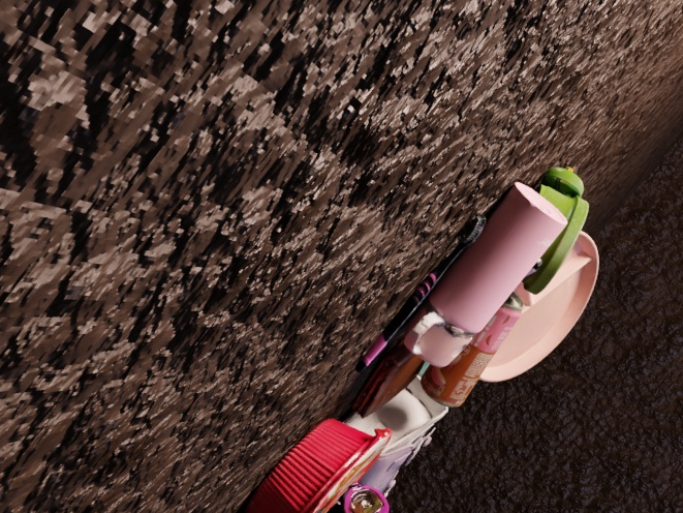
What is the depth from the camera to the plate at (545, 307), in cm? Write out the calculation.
Opposite edges: (593, 239), (482, 381)
Actual span across the line of sight: about 23.0 cm
Apparent span = sqrt((593 - 482)^2 + (381 - 239)^2) = 180 px
Focal length: about 950 px
Distance from the camera = focal length * actual span / apparent span = 950 * 23.0 / 180 = 121.4 cm
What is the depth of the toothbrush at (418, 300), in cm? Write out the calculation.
Opposite edges: (483, 216), (359, 371)
Actual span across the line of sight: about 18.3 cm
Apparent span = sqrt((483 - 359)^2 + (371 - 216)^2) = 198 px
Distance from the camera = focal length * actual span / apparent span = 950 * 18.3 / 198 = 87.8 cm
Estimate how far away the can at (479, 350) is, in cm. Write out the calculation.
Opposite edges: (428, 396), (522, 302)
Actual span across the line of sight: about 15.2 cm
Apparent span = sqrt((522 - 428)^2 + (396 - 302)^2) = 133 px
Distance from the camera = focal length * actual span / apparent span = 950 * 15.2 / 133 = 108.6 cm
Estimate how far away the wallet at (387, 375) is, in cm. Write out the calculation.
Opposite edges: (415, 342), (353, 410)
Actual span across the line of sight: about 10.4 cm
Apparent span = sqrt((415 - 353)^2 + (410 - 342)^2) = 92 px
Distance from the camera = focal length * actual span / apparent span = 950 * 10.4 / 92 = 107.4 cm
